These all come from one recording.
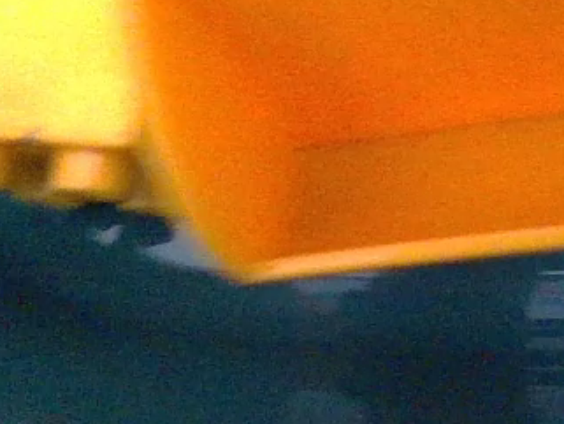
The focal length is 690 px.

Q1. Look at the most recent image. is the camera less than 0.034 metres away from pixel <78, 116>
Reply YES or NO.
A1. NO

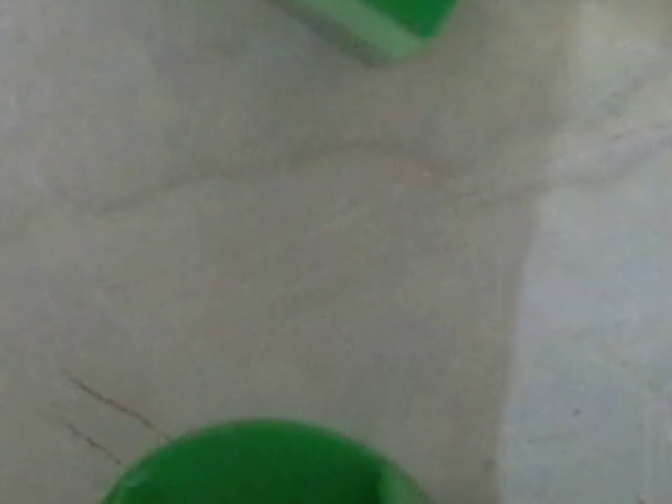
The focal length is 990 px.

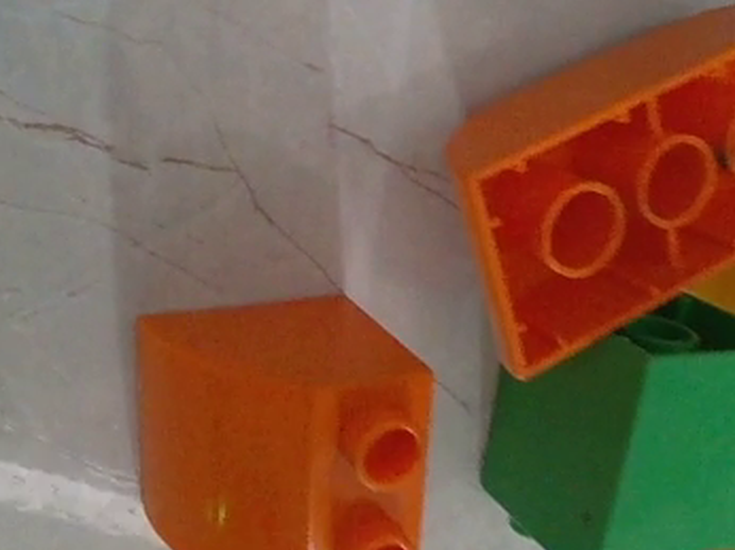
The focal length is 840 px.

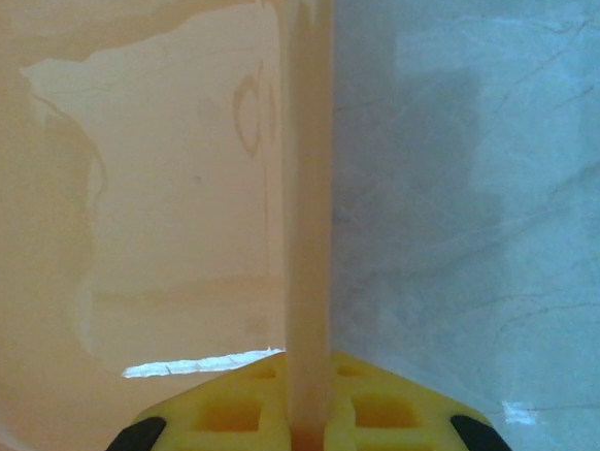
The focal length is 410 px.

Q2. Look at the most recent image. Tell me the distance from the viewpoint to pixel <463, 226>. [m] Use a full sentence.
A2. The camera depth at pixel <463, 226> is 0.112 metres.

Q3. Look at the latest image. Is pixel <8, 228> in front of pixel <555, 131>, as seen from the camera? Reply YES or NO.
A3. NO

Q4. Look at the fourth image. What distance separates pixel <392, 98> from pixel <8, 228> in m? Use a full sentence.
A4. Taking depth into account, pixel <392, 98> and pixel <8, 228> are 0.133 metres apart.

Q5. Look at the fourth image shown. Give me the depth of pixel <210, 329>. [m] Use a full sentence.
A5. From where the picture was taken, pixel <210, 329> is about 0.131 metres away.

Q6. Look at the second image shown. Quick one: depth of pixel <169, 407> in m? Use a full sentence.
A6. The camera depth at pixel <169, 407> is 0.089 metres.

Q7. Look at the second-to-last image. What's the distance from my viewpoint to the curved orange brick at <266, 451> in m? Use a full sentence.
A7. The curved orange brick at <266, 451> has a depth from the camera of 0.099 metres.

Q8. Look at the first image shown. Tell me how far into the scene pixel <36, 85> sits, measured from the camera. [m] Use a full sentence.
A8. Pixel <36, 85> appears at a camera distance of 0.077 metres.

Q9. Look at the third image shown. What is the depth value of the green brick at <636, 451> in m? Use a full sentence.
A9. Looking through the camera, the green brick at <636, 451> is about 0.117 metres away.

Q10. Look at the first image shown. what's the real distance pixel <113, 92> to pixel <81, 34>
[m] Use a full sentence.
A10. The 3D distance between pixel <113, 92> and pixel <81, 34> comes to 0.007 metres.

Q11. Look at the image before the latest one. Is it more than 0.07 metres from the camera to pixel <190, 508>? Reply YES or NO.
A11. YES

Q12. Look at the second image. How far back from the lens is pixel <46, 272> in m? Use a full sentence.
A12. The distance between the lens and pixel <46, 272> is 0.087 metres.

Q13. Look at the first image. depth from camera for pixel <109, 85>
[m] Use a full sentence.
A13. From where the picture was taken, pixel <109, 85> is about 0.075 metres away.

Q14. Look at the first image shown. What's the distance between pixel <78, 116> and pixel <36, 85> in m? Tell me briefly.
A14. Straight-line distance, pixel <78, 116> to pixel <36, 85>: 0.006 metres.

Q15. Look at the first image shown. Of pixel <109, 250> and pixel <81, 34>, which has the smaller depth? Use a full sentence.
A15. Of pixel <109, 250> and pixel <81, 34>, the camera is closer to pixel <81, 34>.

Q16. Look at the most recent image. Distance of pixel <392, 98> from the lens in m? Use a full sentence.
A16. Pixel <392, 98> appears at a camera distance of 0.109 metres.

